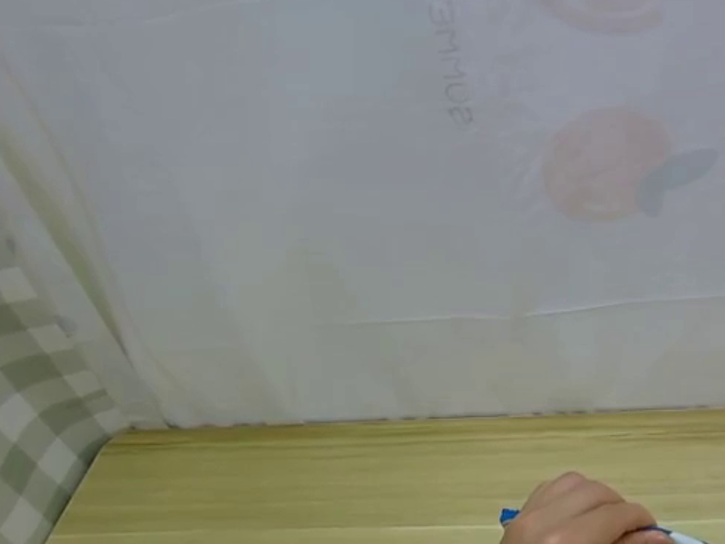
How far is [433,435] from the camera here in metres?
0.663

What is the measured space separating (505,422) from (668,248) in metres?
0.255

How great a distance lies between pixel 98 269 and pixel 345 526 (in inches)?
12.43

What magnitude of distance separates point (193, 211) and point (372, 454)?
29.6 centimetres

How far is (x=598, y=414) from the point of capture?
2.068 ft

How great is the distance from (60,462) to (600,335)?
20.54 inches

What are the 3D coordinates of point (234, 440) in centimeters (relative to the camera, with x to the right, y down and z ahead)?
(-12.4, 18.7, 72.1)

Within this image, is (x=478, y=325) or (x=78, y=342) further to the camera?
(x=78, y=342)

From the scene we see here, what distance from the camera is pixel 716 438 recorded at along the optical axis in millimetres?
567

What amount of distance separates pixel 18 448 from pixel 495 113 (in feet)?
1.713

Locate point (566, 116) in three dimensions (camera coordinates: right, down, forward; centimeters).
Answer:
(14.0, -12.0, 46.2)

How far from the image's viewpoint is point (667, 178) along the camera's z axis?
477mm

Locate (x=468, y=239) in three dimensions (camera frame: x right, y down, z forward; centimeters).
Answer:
(8.4, -2.9, 54.3)

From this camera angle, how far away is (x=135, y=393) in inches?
28.34

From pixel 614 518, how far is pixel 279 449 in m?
0.417

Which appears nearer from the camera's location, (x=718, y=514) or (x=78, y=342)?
(x=718, y=514)

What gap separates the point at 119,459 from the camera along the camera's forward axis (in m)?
0.734

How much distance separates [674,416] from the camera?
0.604m

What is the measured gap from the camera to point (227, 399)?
0.714m

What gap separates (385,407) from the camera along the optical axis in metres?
0.685
